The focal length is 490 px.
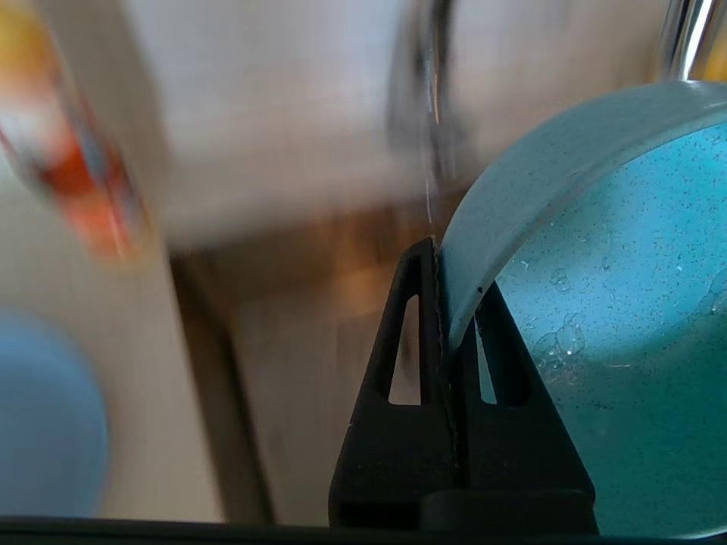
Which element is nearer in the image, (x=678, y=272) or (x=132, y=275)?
(x=678, y=272)

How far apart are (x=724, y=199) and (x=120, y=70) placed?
44.3 cm

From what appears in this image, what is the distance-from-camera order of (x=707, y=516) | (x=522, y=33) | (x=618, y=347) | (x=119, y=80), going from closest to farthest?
(x=707, y=516) → (x=618, y=347) → (x=119, y=80) → (x=522, y=33)

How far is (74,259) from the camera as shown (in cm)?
41.8

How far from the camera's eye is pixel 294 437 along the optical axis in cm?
57.1

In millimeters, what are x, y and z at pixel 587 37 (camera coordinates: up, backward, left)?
(286, -585, -273)

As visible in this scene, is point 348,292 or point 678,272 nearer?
point 678,272

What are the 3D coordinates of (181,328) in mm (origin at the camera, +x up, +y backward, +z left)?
(-44, -400, 144)

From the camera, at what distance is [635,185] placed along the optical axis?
13.8 centimetres

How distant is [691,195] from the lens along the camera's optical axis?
136 millimetres

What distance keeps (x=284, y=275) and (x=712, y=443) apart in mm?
462

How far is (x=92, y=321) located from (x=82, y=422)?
0.080m

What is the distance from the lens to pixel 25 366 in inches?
14.38

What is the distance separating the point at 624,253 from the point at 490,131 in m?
0.483

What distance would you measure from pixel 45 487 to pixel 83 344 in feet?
0.331

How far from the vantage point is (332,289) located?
61.5 cm

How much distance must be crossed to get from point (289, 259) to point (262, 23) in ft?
0.746

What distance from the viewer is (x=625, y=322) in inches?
6.24

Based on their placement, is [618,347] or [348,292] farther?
[348,292]

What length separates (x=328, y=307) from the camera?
64.1cm

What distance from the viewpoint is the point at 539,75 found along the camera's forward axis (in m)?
0.591

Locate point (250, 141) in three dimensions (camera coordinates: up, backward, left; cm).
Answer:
(13.1, -49.9, 11.1)

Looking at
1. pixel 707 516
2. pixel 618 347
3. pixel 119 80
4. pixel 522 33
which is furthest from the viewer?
pixel 522 33
